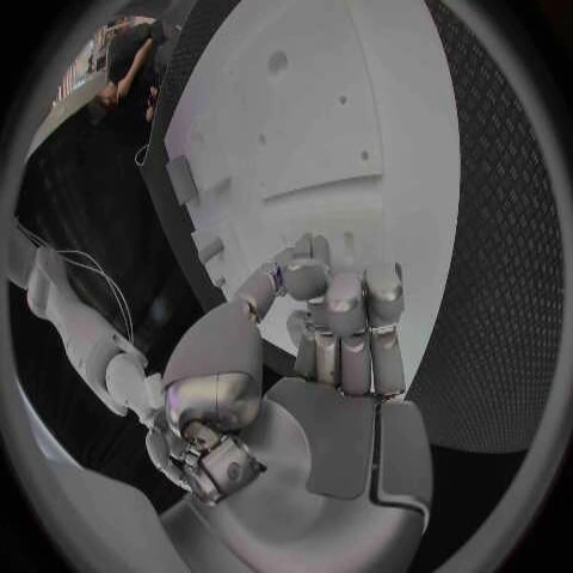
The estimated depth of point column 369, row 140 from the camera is 73 mm.
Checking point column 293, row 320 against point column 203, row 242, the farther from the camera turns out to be point column 203, row 242.
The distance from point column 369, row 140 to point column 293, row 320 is 174 mm.
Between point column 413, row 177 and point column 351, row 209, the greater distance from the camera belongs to point column 351, row 209.
